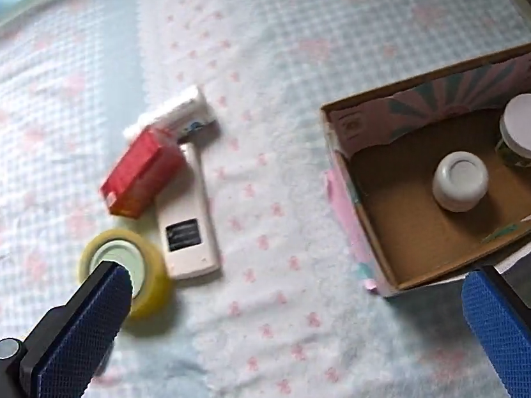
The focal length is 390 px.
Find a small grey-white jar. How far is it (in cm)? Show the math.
Position in the image: (461, 183)
Edge pixels: (460, 151), (460, 213)
Size in pixels = 213 − 151 = 62 px
True size ≈ 6.0 cm
Distance from the camera = focal length × true size ÷ size in pixels = 390 × 6.0 ÷ 62 = 37.7 cm
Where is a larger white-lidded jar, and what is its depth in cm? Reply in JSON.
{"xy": [530, 128], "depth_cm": 35.7}
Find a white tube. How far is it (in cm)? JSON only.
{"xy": [170, 112], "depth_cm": 43.0}
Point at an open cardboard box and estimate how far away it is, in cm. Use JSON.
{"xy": [365, 229], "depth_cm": 30.2}
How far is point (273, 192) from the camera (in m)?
0.424
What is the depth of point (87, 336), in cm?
7.8
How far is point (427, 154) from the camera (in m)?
0.416
